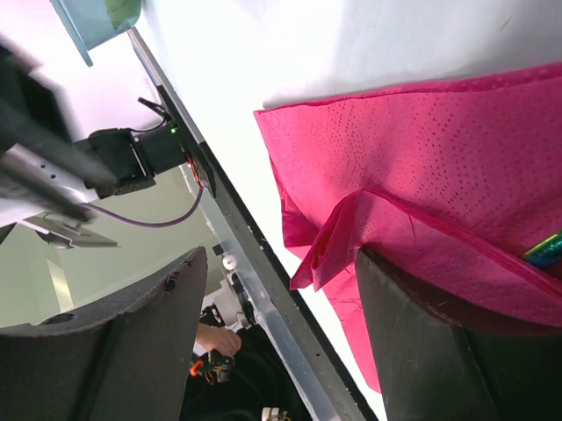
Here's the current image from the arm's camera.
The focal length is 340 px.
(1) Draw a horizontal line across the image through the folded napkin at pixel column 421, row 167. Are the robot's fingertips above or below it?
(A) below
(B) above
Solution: A
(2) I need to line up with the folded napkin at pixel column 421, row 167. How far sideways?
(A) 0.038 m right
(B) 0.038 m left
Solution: A
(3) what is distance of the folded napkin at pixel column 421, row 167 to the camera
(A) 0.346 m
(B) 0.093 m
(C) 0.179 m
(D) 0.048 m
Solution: B
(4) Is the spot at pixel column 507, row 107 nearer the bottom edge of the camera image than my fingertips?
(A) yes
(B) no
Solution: B
